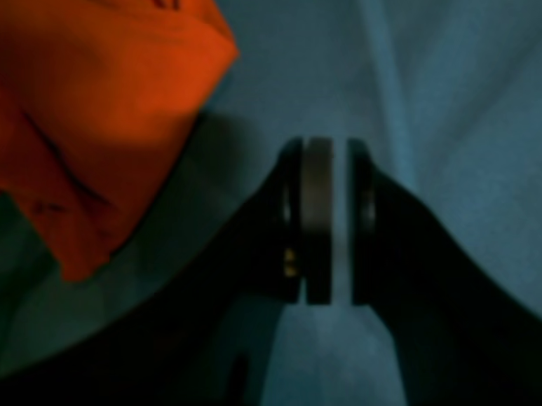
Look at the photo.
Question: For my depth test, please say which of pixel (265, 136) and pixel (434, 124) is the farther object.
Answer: Pixel (265, 136).

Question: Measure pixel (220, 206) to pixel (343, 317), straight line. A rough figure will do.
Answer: 74 mm.

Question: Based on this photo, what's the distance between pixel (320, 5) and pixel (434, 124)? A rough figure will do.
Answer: 76 mm.

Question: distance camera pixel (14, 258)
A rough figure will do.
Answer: 223 mm.

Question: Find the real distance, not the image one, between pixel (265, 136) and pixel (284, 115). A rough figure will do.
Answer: 13 mm.

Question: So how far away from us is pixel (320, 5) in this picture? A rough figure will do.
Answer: 170 mm.

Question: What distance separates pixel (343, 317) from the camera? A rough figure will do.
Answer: 161 mm.

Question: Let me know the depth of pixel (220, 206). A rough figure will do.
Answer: 183 mm.

